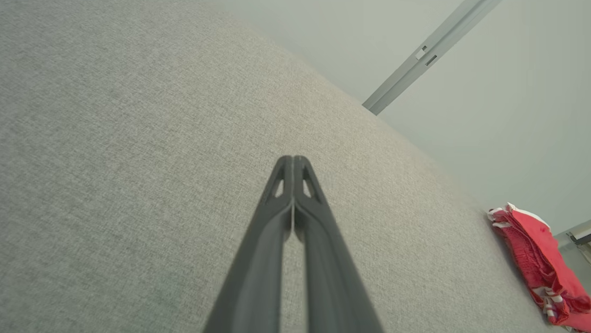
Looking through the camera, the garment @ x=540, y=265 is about 0.384 m away.
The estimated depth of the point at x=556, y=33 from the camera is 0.644 m.
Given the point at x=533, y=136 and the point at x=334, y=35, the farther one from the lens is the point at x=533, y=136.
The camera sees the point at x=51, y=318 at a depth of 0.115 m.
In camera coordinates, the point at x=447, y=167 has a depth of 0.951 m.
